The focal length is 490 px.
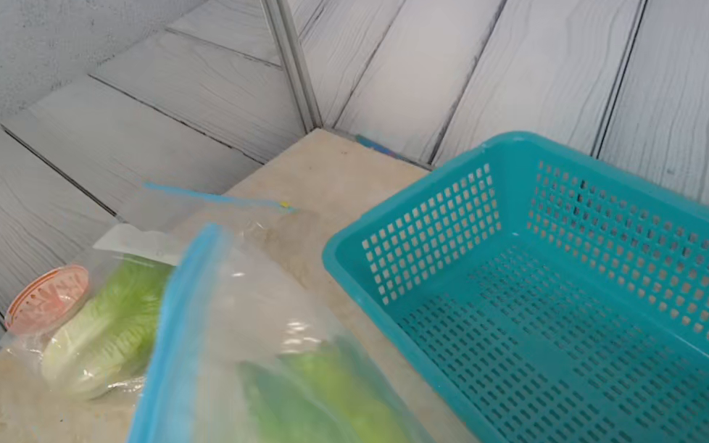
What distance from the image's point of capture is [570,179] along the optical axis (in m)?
0.466

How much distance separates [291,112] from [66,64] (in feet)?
1.132

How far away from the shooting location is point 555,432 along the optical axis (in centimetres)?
38.0

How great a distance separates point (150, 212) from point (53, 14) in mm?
251

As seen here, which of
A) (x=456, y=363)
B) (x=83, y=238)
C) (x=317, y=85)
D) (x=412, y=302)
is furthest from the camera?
(x=317, y=85)

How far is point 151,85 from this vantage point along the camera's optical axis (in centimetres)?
71.4

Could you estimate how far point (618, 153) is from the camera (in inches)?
19.59

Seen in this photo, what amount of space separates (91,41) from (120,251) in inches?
10.99

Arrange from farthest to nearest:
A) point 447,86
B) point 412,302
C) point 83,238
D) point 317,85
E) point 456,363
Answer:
1. point 317,85
2. point 83,238
3. point 447,86
4. point 412,302
5. point 456,363

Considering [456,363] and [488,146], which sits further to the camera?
[488,146]

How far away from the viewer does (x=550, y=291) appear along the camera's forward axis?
0.482m

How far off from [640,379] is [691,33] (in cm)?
26.5

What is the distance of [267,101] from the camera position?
828mm

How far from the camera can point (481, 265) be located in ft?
1.731

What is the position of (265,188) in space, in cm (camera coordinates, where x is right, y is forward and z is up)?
(-13.6, 74.6, 4.1)

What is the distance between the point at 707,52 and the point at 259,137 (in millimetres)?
615

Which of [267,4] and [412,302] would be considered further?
[267,4]

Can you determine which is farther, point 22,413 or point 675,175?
point 22,413

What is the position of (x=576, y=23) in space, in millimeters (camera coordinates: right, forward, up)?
(209, 489, 170)

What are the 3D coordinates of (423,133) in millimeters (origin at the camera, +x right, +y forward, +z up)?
(95, 705, 111)

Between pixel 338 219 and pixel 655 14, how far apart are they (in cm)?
38.3

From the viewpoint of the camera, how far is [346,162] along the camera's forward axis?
747mm

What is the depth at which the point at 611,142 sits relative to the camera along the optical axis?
0.500 m
